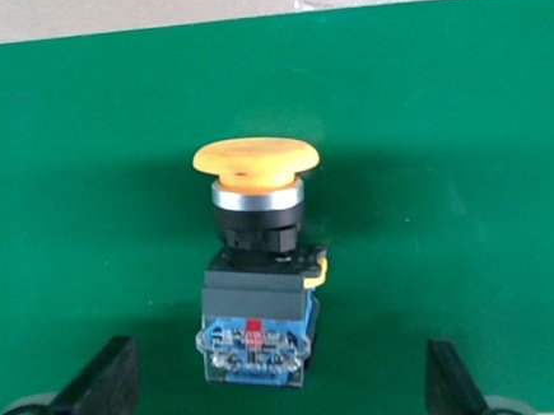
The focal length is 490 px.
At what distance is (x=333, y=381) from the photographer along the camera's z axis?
0.606 ft

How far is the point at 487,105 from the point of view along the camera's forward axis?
0.153m

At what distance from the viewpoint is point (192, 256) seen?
182 millimetres

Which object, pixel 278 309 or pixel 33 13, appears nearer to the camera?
pixel 278 309

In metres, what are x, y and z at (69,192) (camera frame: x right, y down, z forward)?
(-0.074, -0.006, 0.183)

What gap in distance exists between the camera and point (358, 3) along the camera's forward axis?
217 millimetres

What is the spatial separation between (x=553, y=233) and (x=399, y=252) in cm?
5.2

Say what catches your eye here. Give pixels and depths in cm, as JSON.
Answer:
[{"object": "yellow-capped button", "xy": [255, 248], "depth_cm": 15.1}]

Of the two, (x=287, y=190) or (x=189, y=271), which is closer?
(x=287, y=190)

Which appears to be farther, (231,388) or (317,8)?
(317,8)

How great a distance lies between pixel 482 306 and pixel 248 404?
0.094m

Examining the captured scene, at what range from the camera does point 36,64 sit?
0.568 ft

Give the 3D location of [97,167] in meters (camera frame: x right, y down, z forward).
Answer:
(-0.063, -0.014, 0.179)

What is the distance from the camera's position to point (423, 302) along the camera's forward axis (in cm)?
17.2

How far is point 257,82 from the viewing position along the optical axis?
16.3cm

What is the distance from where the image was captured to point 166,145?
173 mm

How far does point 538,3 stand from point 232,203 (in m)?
0.113

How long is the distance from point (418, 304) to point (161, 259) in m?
0.093
